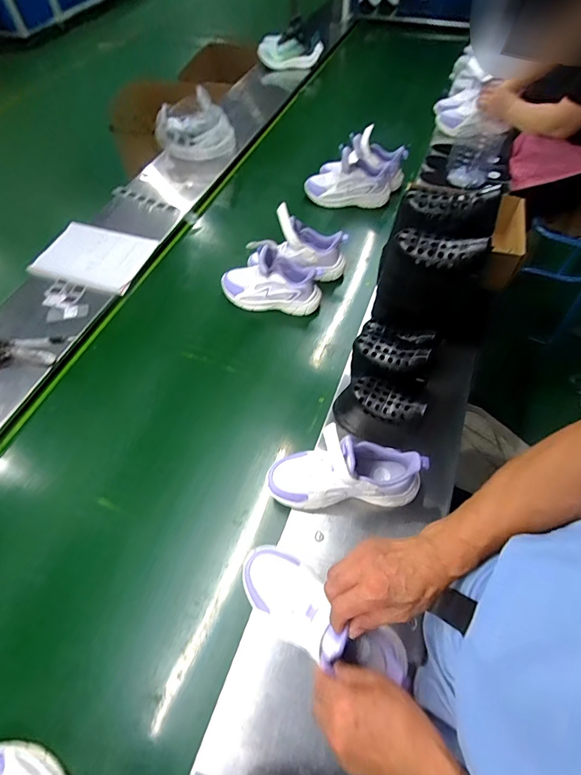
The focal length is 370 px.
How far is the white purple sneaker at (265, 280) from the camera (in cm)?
83.4
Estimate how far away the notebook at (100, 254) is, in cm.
93.7
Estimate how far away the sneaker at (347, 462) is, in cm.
57.1
